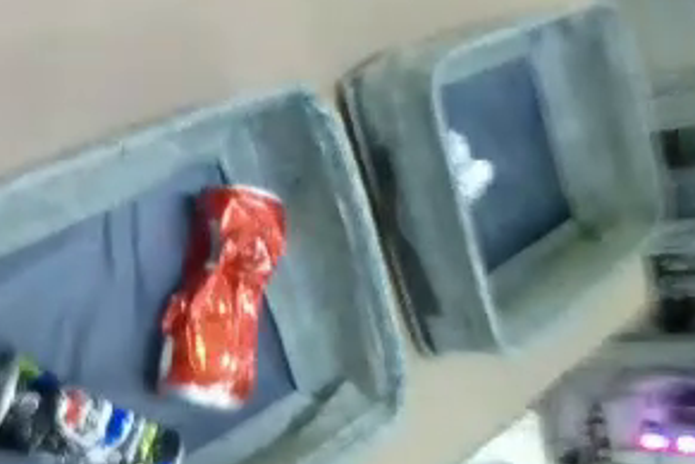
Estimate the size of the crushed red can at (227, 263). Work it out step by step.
True size: about 12.3 cm
Edge pixels: (198, 402), (244, 187)
Apparent size = sqrt((244 - 198)^2 + (402 - 187)^2) = 220 px
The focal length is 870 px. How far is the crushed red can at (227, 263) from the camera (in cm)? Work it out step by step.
Distance from the camera = focal length * true size / apparent size = 870 * 12.3 / 220 = 48.6 cm
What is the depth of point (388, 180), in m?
0.595
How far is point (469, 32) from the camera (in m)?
0.650
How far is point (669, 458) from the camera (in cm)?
250.7
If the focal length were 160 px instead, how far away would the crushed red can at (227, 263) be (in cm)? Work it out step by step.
Distance from the camera = focal length * true size / apparent size = 160 * 12.3 / 220 = 8.9 cm
